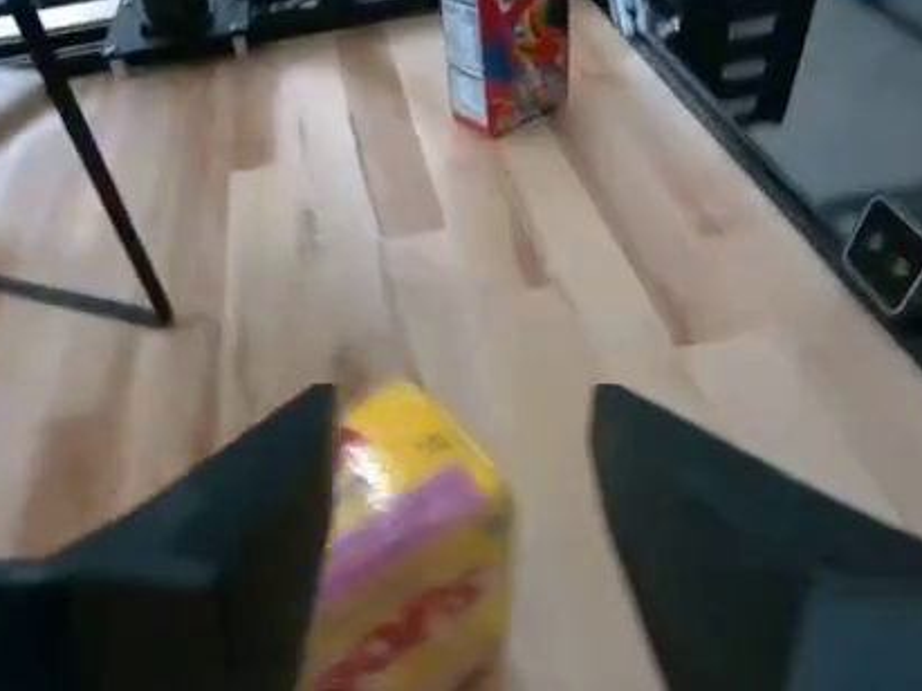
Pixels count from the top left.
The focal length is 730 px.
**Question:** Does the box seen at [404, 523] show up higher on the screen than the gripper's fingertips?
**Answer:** No.

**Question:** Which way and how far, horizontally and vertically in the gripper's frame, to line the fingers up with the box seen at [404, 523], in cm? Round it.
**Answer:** Shift 1 cm left and 4 cm down.

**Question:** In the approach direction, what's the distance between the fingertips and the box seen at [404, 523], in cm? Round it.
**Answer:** Estimated 3 cm.

